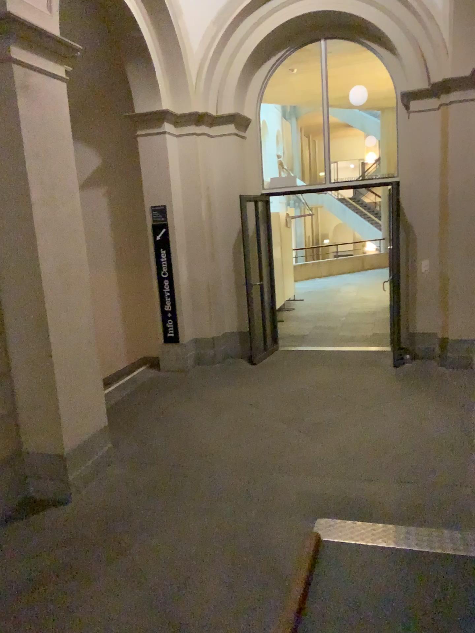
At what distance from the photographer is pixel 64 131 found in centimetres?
358

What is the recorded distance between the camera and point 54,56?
11.6 ft

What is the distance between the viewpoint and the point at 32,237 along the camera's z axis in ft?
11.3

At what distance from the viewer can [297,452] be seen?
13.6ft

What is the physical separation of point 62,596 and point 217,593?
0.81m

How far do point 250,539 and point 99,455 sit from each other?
1.61 metres

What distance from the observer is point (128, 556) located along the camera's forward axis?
2.97 meters

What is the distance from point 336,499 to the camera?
340 centimetres

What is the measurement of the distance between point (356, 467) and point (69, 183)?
113 inches

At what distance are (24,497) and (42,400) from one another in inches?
26.1

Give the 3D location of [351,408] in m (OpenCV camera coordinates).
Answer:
(1.06, 0.88, 4.93)

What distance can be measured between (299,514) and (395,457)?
3.38 ft

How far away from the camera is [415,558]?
273 cm

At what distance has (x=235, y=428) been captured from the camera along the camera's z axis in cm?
468

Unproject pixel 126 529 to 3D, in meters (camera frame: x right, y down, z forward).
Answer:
(-0.69, 1.32, 3.24)

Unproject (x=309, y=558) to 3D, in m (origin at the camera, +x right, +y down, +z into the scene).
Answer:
(0.35, 1.19, 2.57)

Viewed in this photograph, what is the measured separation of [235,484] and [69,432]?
1.22 m

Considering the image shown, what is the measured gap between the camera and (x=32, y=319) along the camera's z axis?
3521mm
